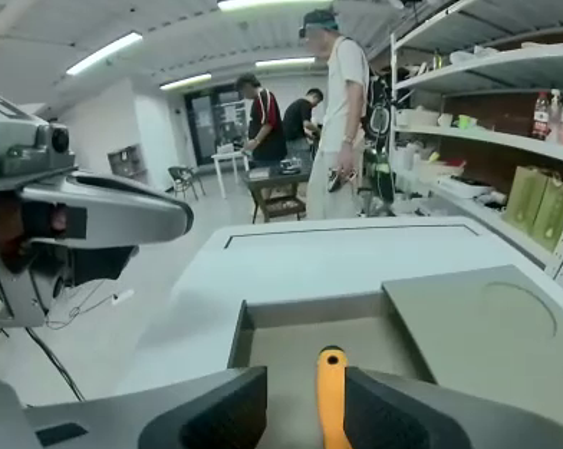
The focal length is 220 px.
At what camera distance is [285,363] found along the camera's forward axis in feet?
0.54

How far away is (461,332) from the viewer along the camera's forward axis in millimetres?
117

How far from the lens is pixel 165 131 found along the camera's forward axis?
16.979ft

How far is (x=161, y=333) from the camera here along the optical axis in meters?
0.22

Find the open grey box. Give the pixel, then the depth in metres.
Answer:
(290, 326), 0.203 metres

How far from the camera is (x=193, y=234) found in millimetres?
2562

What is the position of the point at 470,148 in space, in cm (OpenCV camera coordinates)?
(175.5, -80.8, 163.4)

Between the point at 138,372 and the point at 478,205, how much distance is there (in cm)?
153.2

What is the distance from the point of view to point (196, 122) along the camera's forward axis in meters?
5.89

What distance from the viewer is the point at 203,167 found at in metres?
6.24

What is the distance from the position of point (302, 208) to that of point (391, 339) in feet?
5.91

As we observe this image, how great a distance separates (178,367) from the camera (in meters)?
0.17

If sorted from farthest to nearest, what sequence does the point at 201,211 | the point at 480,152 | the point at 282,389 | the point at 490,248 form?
1. the point at 201,211
2. the point at 480,152
3. the point at 490,248
4. the point at 282,389

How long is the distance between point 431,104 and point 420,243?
2595mm

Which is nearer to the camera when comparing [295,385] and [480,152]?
[295,385]

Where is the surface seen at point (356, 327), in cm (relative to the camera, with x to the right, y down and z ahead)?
(7.4, 10.1, 18.9)

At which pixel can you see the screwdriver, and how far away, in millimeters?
(336, 412), 103 millimeters

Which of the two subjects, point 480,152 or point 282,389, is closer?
point 282,389

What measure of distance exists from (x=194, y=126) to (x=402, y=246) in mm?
6811
